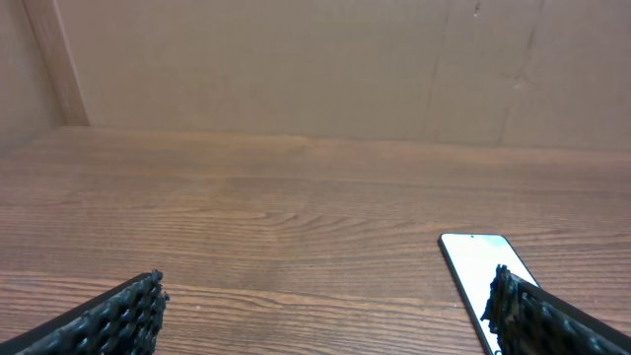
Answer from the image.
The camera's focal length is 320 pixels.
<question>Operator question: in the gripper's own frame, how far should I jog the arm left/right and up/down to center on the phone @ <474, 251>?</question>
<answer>170 mm right, 149 mm down</answer>
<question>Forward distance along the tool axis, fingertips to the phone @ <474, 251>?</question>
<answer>approx. 201 mm</answer>
